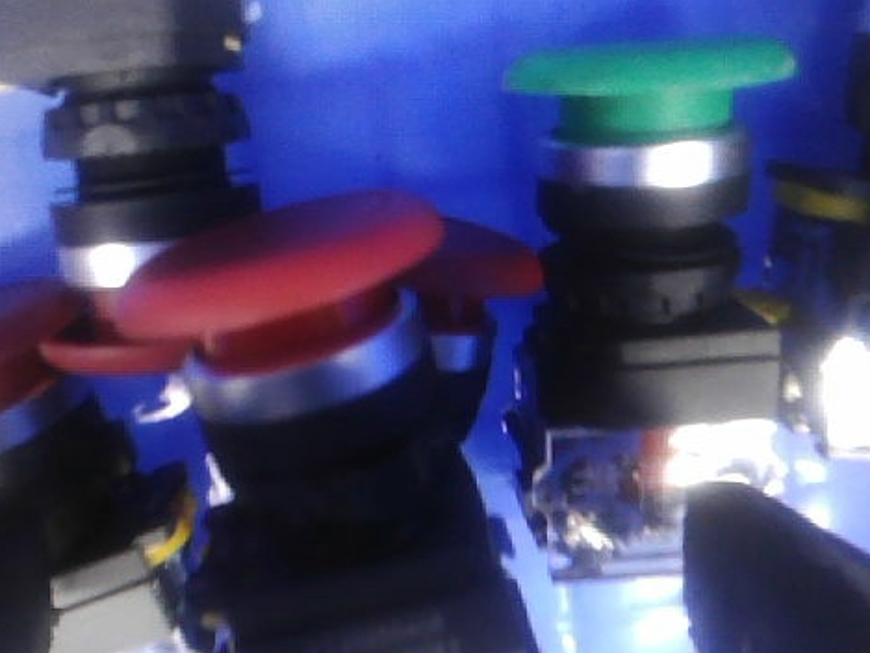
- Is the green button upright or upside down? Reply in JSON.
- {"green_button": "upright"}
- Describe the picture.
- A blurry close-up shows several push-button switches with red and green mushroom-shaped caps, silver rings and black bodies against a blue background.
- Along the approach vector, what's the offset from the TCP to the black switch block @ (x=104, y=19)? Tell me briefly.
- I'd say 1.0 inches.
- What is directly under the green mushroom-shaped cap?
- A silver ring on a black switch body is directly under the green cap.
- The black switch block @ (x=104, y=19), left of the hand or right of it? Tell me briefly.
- Left, that's it.
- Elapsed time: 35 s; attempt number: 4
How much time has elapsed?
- 35 s
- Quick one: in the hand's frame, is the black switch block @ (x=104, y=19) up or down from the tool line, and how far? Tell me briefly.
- Jog 2.7 inches up.
